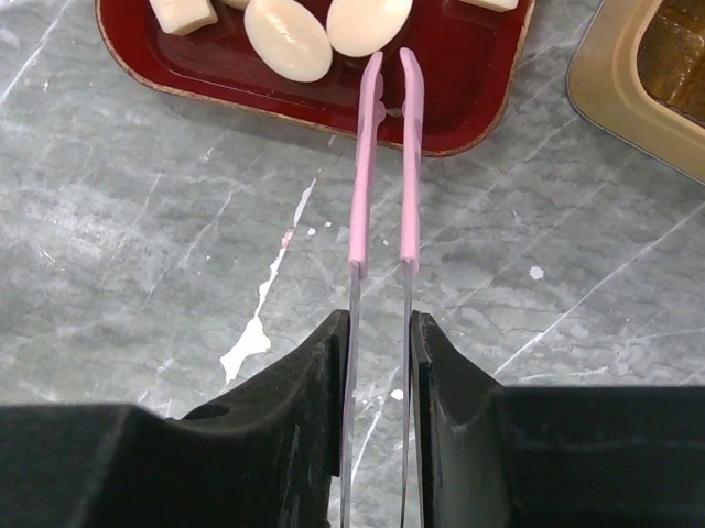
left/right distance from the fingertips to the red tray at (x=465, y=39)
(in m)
right 0.033 meters

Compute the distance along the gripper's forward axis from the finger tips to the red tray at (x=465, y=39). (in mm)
126 millimeters

